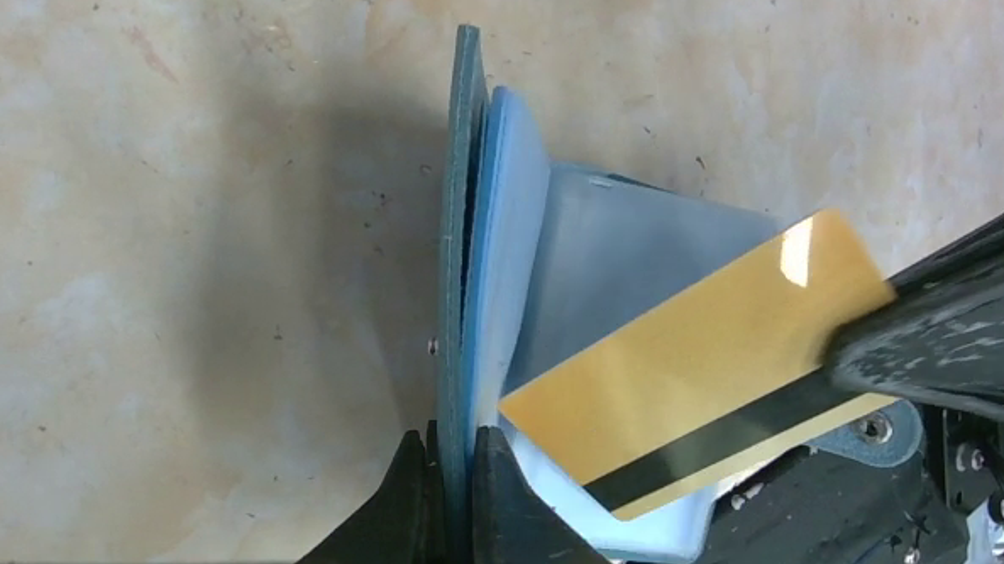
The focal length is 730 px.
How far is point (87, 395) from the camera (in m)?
0.142
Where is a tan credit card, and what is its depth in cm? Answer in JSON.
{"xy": [693, 393], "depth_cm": 16.6}
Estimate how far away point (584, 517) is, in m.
0.191
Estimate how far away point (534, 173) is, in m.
0.159
